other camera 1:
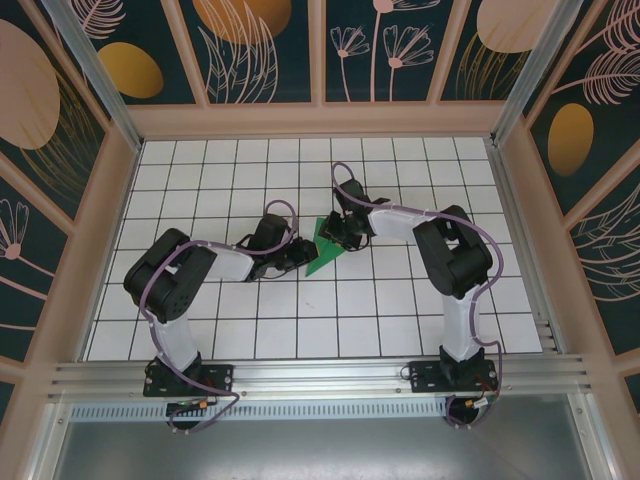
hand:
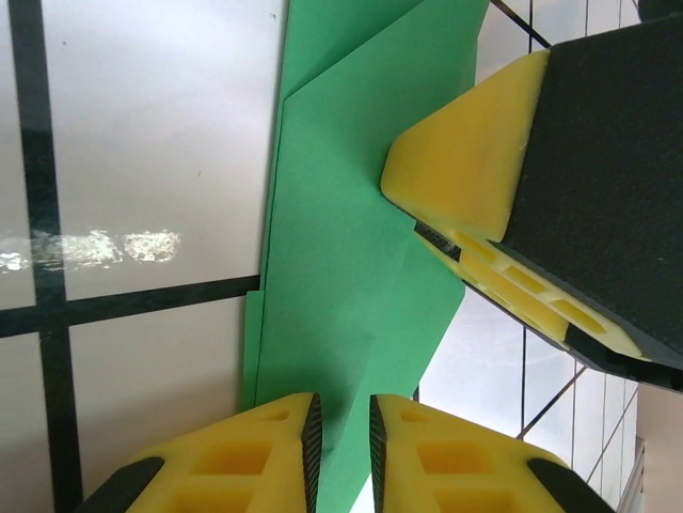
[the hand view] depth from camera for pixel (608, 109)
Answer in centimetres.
6.6
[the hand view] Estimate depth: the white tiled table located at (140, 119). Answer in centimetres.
7.2
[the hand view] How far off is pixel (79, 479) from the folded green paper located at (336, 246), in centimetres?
6.7
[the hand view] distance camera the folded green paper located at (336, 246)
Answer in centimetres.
10.3
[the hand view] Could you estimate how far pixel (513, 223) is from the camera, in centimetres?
7.0
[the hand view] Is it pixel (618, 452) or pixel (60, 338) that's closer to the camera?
pixel (60, 338)
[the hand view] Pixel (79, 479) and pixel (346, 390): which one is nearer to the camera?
pixel (79, 479)
